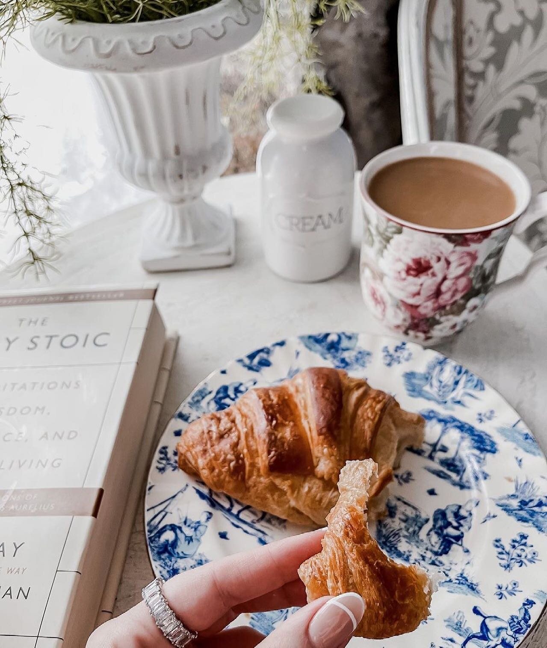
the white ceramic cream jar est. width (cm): 5.3
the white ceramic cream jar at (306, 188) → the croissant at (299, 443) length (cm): 15.9
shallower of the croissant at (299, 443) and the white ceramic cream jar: croissant
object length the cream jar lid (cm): 4.4
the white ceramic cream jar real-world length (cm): 10.8
